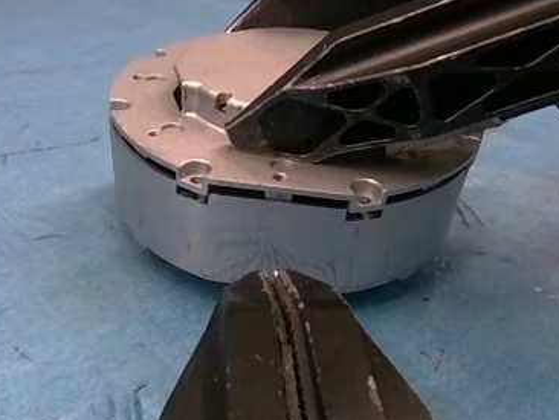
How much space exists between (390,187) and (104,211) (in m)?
0.090

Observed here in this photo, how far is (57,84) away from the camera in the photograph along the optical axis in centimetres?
26.7

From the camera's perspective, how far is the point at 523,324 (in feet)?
0.491

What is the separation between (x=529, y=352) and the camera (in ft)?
0.463

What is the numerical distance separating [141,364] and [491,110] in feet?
0.286

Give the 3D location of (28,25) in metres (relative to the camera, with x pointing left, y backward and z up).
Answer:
(0.150, -0.351, 0.111)

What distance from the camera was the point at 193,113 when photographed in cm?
14.5

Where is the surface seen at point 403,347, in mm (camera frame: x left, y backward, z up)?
(-28, -138, -31)

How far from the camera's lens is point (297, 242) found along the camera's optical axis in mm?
131

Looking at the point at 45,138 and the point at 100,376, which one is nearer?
the point at 100,376

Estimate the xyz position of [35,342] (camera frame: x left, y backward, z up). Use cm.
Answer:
(5.3, -12.7, -2.9)

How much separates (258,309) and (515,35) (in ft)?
0.226

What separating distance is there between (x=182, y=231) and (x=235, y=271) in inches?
0.60

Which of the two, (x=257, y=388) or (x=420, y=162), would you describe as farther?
(x=420, y=162)

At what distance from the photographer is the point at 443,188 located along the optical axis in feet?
0.439

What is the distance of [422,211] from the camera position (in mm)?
134

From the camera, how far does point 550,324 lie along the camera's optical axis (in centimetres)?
15.1

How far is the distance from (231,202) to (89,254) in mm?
53

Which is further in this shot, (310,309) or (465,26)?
(465,26)

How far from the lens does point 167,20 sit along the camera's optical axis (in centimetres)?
37.5

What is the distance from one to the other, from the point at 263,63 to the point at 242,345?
3.83 inches

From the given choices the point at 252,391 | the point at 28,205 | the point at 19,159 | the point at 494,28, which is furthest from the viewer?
the point at 19,159

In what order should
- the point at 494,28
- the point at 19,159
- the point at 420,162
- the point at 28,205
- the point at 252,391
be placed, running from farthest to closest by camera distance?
1. the point at 19,159
2. the point at 28,205
3. the point at 420,162
4. the point at 494,28
5. the point at 252,391
